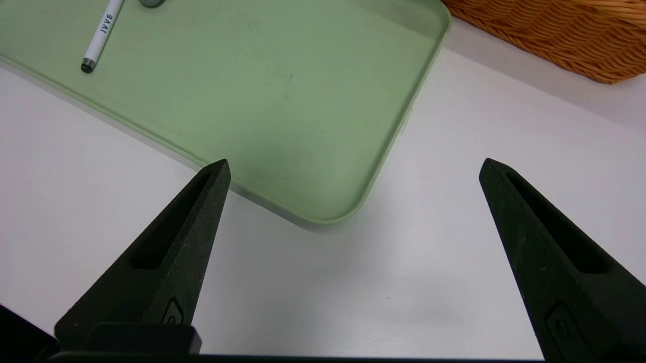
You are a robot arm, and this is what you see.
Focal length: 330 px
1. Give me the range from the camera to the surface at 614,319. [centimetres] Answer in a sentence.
The surface at 614,319 sits 6.2 centimetres from the camera.
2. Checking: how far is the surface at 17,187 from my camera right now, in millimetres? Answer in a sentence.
In this image, the depth of the surface at 17,187 is roughly 244 millimetres.
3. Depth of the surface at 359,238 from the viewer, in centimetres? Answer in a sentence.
The depth of the surface at 359,238 is 24.8 centimetres.
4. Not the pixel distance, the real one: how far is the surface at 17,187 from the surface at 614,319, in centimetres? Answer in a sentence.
Measured point to point, the surface at 17,187 and the surface at 614,319 are 34.0 centimetres apart.
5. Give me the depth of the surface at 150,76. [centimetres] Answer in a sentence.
Relative to the camera, the surface at 150,76 sits at a depth of 28.4 centimetres.
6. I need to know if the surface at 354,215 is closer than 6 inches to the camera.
No
